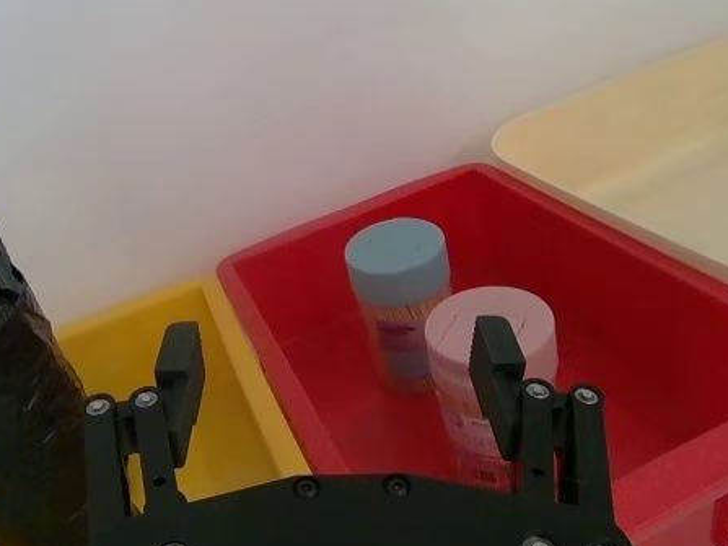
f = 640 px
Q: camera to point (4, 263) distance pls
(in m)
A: It's 0.249 m away.
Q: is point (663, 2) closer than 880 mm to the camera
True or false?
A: True
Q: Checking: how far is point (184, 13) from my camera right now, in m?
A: Depth: 0.334 m.
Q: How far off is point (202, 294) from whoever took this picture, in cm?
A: Point (202, 294) sits about 34.8 cm away.
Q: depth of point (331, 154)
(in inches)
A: I'd say 16.1 in.
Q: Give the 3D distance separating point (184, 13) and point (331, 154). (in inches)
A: My estimate is 4.8 in.
